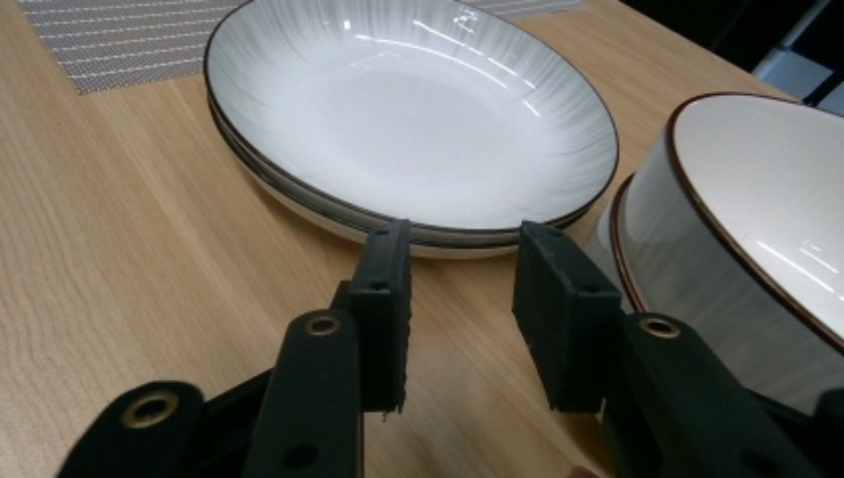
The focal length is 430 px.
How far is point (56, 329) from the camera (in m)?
0.13
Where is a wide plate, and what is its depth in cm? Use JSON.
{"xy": [409, 110], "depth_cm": 22.5}
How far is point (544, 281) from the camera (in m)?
0.08
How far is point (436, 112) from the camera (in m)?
0.23
